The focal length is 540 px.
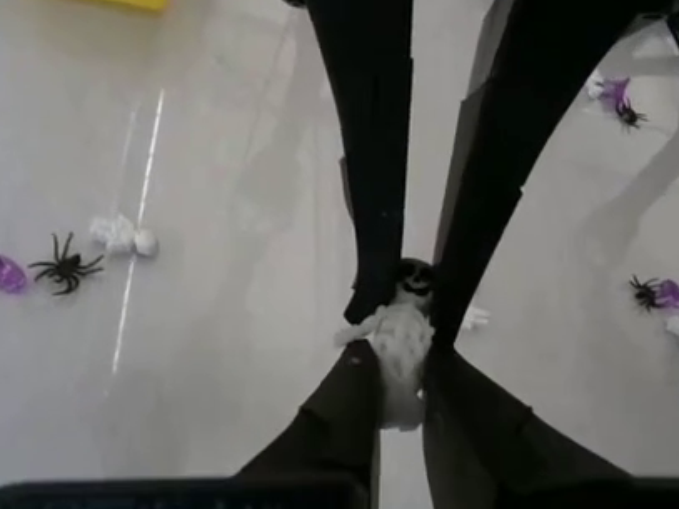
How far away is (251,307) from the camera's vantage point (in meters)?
0.30

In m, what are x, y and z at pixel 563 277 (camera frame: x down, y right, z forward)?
(0.017, 0.161, 0.383)

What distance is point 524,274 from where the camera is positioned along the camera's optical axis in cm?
37.3

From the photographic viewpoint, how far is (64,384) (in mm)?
256

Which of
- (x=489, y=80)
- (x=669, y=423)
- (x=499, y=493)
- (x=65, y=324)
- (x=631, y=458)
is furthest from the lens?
(x=669, y=423)

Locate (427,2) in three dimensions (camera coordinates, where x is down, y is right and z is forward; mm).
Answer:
(-230, 81, 499)

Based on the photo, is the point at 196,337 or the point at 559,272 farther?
the point at 559,272

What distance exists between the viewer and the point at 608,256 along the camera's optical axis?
40.7 centimetres

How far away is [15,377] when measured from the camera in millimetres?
251

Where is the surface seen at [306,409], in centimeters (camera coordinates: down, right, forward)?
(2.2, -0.5, 7.6)

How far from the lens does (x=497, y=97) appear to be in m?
0.09

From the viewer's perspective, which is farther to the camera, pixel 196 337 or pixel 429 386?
pixel 196 337

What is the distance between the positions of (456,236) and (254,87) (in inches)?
12.36

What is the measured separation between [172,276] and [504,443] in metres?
0.26

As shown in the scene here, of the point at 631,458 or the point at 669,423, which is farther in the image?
the point at 669,423

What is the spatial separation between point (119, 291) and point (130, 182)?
6.9 cm

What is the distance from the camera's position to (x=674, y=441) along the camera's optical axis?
34.5cm

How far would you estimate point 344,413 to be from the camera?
7.4 cm

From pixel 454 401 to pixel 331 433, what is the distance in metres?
0.02

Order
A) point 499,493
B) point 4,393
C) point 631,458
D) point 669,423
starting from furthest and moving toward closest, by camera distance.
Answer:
point 669,423, point 631,458, point 4,393, point 499,493

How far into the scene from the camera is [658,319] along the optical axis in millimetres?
392

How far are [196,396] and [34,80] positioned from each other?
0.22 m
